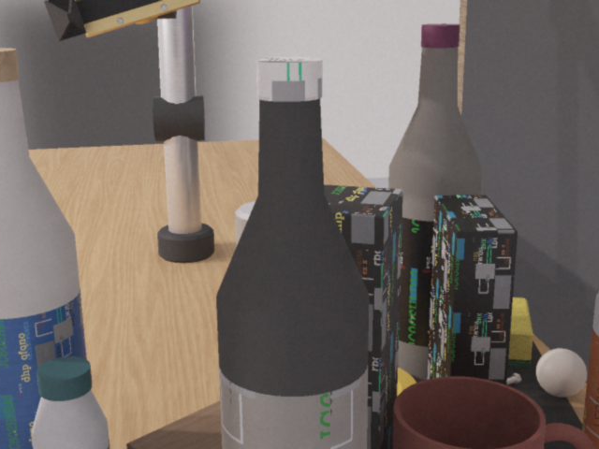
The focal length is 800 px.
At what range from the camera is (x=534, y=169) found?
151.0 centimetres

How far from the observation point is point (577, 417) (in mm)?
642

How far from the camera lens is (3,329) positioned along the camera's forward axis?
1.524 feet

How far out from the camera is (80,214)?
1220mm

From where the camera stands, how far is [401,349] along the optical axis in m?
0.69

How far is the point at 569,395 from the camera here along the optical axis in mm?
662

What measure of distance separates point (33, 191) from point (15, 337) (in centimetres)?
8.7

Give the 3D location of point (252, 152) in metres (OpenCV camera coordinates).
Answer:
(-0.098, -0.148, 1.652)

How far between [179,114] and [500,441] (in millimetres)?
585

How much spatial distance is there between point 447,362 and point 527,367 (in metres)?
0.19

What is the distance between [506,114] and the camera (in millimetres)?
1620

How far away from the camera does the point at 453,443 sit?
52.6 centimetres

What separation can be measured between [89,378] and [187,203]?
551 mm

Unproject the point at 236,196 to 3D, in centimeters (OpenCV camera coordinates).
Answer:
(-10.4, -4.5, 131.3)

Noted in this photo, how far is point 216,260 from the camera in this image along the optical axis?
1011 millimetres

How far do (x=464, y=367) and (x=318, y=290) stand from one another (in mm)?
223

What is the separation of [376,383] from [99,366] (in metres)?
0.34

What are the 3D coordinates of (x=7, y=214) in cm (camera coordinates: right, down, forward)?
(-16.8, -0.6, 45.7)
